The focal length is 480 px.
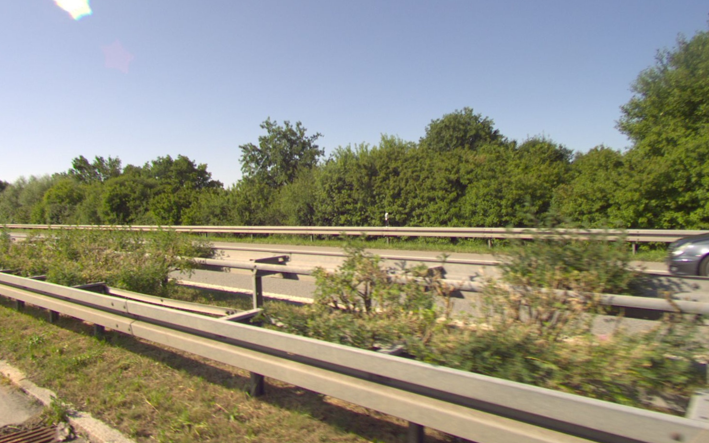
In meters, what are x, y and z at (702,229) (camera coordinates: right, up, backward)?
(8.62, -0.18, -12.48)

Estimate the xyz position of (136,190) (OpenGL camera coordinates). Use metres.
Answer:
(-18.17, 2.50, -38.86)

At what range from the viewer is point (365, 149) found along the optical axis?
25677mm

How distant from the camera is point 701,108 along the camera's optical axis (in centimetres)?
1752

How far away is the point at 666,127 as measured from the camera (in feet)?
63.8

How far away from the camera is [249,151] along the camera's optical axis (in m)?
45.3

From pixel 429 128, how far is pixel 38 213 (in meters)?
41.8

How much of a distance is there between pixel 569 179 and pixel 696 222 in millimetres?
5494

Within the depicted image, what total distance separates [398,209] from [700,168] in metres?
10.2

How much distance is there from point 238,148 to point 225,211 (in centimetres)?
1696

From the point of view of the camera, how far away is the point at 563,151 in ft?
125

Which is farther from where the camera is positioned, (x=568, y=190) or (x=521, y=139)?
(x=521, y=139)

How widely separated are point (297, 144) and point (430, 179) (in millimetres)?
27739

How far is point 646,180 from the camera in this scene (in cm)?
1450

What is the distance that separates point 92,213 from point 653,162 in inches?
1585

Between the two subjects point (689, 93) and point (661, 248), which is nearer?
point (661, 248)

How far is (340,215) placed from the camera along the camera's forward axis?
23794 millimetres

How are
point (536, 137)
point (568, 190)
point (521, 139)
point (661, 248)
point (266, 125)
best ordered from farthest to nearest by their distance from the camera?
1. point (266, 125)
2. point (521, 139)
3. point (536, 137)
4. point (568, 190)
5. point (661, 248)

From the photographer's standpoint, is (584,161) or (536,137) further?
(536,137)

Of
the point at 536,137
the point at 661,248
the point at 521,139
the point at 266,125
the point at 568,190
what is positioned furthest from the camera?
the point at 266,125

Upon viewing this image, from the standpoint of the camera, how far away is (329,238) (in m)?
23.5

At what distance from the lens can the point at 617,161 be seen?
58.6 ft

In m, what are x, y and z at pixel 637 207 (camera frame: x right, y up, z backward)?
(8.31, 0.41, -14.66)
